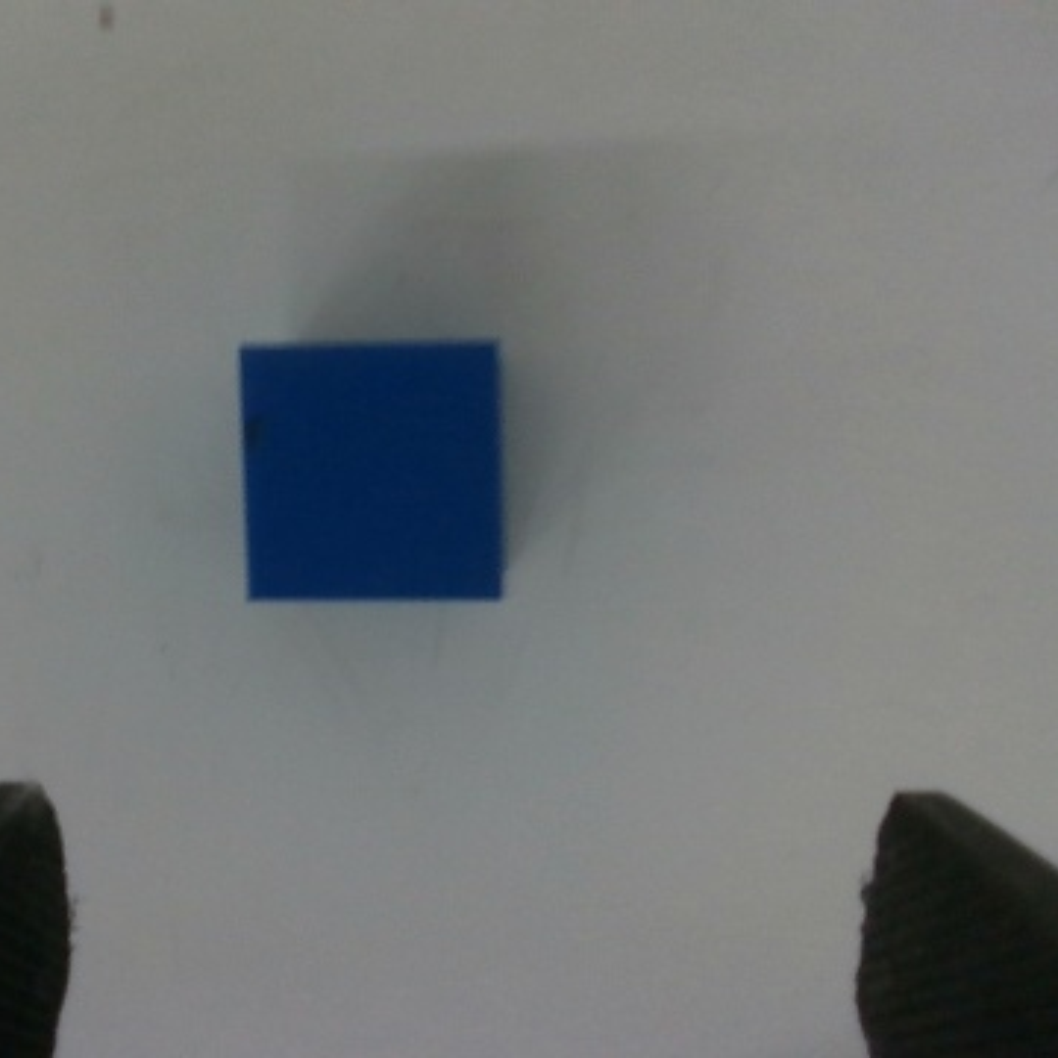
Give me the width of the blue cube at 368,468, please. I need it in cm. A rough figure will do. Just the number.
5
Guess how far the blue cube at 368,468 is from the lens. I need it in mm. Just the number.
263
